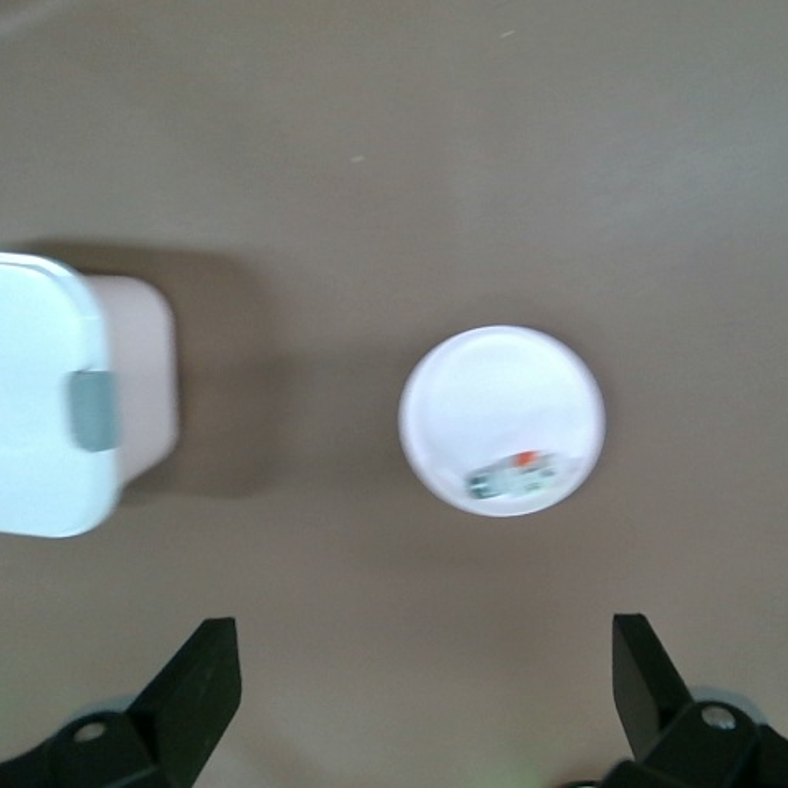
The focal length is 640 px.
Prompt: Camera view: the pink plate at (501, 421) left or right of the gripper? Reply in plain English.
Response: To bring the tool in line with the pink plate, nudge it right.

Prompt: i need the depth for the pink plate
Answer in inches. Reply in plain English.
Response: The distance between the lens and the pink plate is 23.8 inches.

